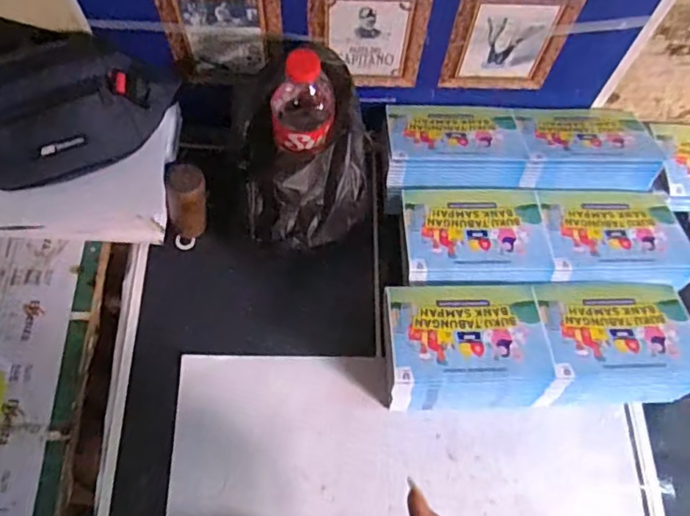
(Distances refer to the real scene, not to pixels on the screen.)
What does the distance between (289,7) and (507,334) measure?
1.280 feet

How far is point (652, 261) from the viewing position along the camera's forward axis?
2.001 feet

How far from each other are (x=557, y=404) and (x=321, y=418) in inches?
10.16

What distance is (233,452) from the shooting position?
0.593 m

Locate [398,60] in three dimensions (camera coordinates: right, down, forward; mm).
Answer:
(59, -221, 645)

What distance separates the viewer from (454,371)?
551mm

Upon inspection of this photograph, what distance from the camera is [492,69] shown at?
654 millimetres

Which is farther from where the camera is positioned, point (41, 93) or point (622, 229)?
point (622, 229)

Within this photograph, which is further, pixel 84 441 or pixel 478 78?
pixel 478 78

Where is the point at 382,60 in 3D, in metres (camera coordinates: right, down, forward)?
(0.041, -0.221, 0.645)

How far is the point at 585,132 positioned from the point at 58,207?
1.994ft

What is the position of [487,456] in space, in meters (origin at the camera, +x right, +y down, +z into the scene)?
(0.149, 0.208, 0.604)

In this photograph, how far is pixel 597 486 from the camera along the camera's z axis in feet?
1.969

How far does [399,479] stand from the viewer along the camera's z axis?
588mm

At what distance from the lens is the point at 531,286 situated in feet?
2.001

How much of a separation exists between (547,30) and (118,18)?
1.457 ft

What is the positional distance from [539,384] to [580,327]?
0.077 meters

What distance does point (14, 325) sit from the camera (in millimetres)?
607

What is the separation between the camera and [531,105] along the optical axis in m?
0.722

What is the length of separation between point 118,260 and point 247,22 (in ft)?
0.994
